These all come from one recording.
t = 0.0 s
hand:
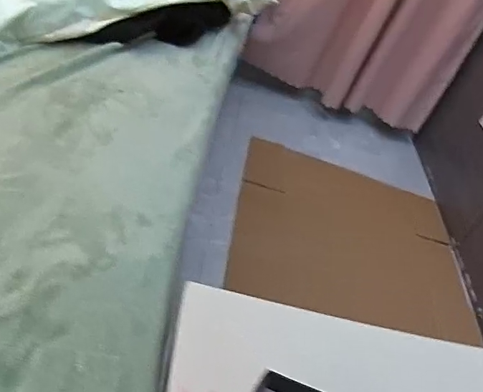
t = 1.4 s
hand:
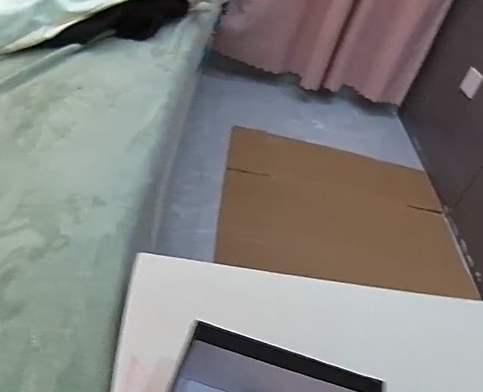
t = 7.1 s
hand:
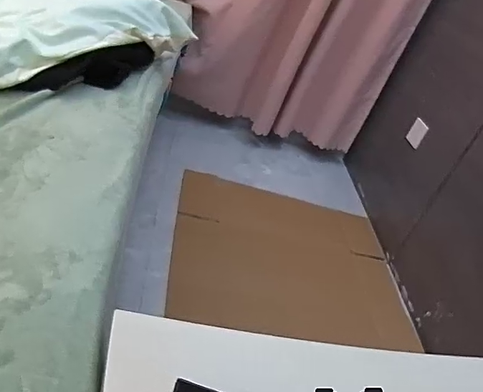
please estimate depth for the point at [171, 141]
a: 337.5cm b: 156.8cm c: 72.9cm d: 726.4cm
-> b
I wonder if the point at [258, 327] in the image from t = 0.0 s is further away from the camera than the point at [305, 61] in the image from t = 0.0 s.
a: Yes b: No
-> b
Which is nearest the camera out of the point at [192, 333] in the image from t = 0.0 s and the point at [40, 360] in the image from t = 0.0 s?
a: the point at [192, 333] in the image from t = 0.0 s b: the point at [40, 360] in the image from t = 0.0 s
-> b
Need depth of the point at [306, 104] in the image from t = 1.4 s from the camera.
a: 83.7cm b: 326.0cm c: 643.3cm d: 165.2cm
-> d
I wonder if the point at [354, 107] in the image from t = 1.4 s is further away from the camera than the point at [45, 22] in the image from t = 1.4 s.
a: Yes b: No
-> a
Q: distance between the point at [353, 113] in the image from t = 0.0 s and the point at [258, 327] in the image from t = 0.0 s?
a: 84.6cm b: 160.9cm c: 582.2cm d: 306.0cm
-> b
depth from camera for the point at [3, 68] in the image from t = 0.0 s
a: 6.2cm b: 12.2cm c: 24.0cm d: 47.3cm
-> d
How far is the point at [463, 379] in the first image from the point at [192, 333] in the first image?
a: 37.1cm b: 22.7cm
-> b
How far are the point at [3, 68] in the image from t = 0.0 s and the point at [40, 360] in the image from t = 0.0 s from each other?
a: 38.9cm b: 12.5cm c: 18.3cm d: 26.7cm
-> a
